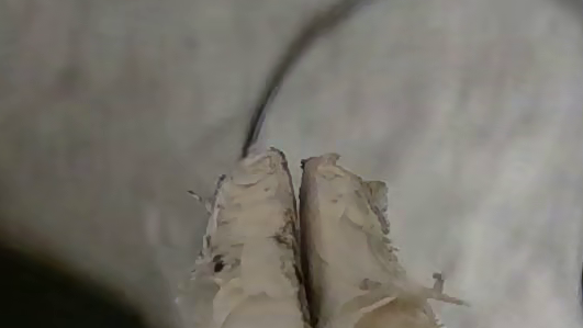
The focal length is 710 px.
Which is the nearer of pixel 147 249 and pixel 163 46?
pixel 163 46

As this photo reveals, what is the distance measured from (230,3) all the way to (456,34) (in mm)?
134

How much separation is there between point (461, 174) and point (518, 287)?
0.357ft

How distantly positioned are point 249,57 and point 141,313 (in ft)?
0.71

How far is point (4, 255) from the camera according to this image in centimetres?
47.8

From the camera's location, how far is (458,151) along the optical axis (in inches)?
18.27

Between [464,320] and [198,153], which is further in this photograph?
[464,320]

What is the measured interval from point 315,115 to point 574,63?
157mm

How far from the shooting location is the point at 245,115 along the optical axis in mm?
449

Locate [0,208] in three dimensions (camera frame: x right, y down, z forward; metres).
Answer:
(-0.203, 0.031, 0.475)

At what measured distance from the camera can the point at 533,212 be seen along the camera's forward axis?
48.7cm

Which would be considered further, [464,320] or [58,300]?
[464,320]

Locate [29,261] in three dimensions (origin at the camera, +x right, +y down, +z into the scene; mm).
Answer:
(-189, 70, 487)

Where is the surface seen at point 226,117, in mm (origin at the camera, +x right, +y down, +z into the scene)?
(-42, -29, 449)

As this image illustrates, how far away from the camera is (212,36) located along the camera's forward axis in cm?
42.5

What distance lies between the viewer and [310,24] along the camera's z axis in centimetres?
42.4

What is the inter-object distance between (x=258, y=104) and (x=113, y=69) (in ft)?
0.30

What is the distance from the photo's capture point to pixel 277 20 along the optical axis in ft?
1.39

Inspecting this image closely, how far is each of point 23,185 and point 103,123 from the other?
0.08 m

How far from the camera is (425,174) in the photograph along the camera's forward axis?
47.1cm

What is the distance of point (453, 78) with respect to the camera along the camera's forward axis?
442mm
